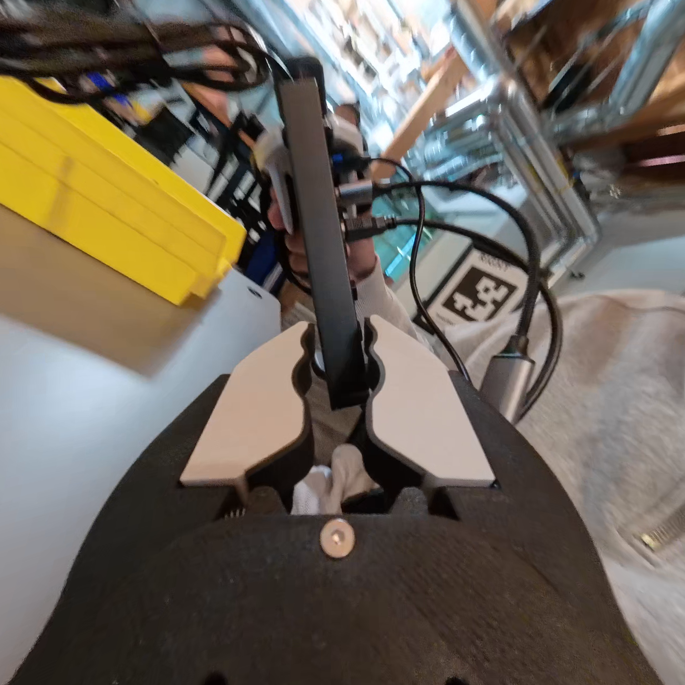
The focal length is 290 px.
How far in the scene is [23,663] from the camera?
0.040 meters

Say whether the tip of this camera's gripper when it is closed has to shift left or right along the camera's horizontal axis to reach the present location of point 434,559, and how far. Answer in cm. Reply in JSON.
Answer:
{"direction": "right", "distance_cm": 1.7}

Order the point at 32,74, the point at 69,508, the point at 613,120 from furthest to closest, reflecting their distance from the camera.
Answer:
the point at 613,120 → the point at 69,508 → the point at 32,74

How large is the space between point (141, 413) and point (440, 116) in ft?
11.174

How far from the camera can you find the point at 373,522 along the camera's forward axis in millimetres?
52

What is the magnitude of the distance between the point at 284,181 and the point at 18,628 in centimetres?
23.5

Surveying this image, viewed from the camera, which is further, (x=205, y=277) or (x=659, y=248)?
(x=659, y=248)

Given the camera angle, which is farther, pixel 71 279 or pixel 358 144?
pixel 71 279

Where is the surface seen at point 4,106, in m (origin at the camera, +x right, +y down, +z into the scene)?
(-0.274, -0.192, 0.233)

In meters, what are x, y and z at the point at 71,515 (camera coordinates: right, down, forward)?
(-0.118, 0.075, 0.125)

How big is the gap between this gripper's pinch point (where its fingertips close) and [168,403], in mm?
152

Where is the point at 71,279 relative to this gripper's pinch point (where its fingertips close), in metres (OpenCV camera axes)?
(-0.234, -0.047, 0.106)

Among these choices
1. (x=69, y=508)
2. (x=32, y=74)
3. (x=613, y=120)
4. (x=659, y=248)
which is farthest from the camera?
(x=659, y=248)

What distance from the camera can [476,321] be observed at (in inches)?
32.23

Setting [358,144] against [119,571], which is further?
[358,144]

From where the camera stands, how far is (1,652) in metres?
0.088

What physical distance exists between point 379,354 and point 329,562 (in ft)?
0.216

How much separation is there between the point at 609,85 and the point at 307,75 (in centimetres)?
356.4

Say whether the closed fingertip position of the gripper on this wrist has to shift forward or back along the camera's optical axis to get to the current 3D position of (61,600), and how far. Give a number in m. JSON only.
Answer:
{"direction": "back", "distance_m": 0.099}

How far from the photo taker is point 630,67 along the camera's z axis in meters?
1.587

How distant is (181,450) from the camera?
0.069 meters

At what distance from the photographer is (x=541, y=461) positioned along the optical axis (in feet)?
0.220

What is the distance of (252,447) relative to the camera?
0.070m

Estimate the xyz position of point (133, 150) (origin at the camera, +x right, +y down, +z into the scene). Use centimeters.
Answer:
(-30.1, -27.7, 41.5)

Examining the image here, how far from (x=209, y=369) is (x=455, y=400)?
0.833ft

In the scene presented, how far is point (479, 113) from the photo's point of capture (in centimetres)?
230.1

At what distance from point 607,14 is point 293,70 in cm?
345.5
